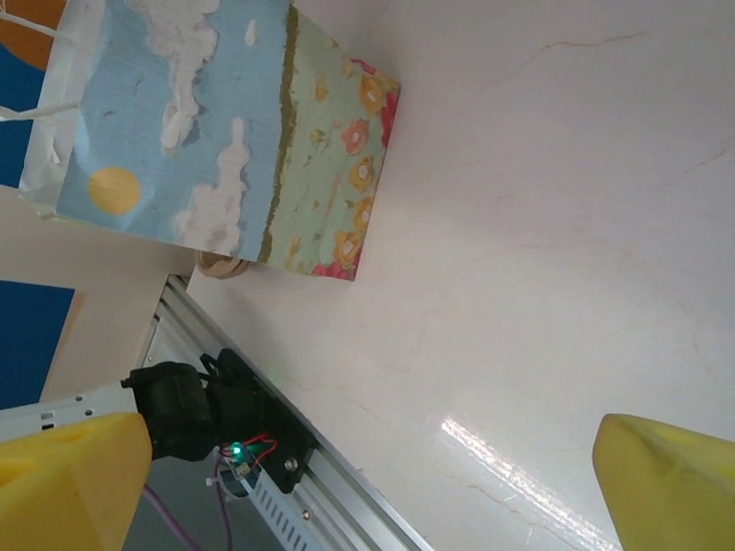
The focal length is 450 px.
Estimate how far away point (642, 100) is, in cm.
31.4
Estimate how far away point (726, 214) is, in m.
0.273
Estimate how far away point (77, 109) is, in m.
0.257
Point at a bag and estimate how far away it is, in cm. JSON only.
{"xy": [225, 132], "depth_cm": 30.8}
